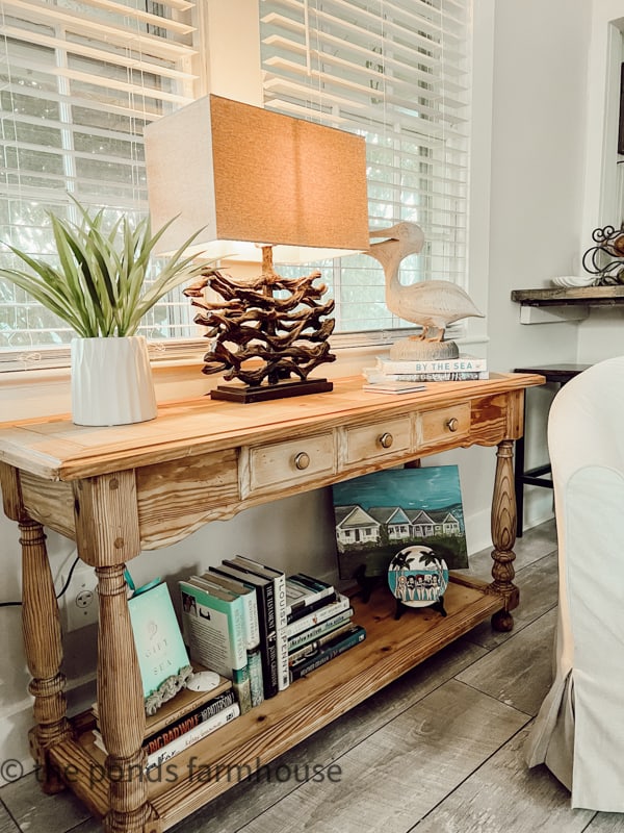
Before I do anything, I need to know how wide the driftwood table lamp at (254, 223) is.
[A] 0.4 m
[B] 0.2 m
[C] 1.7 m
[D] 0.9 m
[A] 0.4 m

In the real world, how long is the driftwood table lamp at (254, 223)?
[A] 0.6 m
[B] 1.0 m
[A] 0.6 m

Quick one: depth of the wooden pelican figurine at (421, 294)?
[A] 1.0 m
[B] 0.5 m
[C] 4.5 m
[D] 2.2 m
[D] 2.2 m

The length of the white book at (279, 612) is what?
[A] 0.1 m
[B] 0.2 m
[C] 0.3 m
[C] 0.3 m

I want to know how far the wooden pelican figurine at (421, 294) is from the driftwood table lamp at (254, 223).
[A] 0.6 m
[B] 0.3 m
[A] 0.6 m

real length of the teal book at (249, 627)?
[A] 0.5 m
[B] 0.3 m
[C] 0.1 m
[D] 0.9 m
[B] 0.3 m

